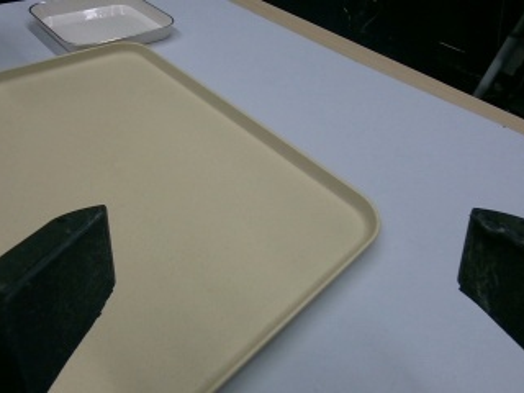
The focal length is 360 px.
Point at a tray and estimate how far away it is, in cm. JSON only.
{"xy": [112, 180], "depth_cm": 28.7}
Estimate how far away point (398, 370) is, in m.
0.20
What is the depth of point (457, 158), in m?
0.35
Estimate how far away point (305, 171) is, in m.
0.31
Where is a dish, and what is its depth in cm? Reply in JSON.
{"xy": [100, 22], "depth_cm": 50.9}
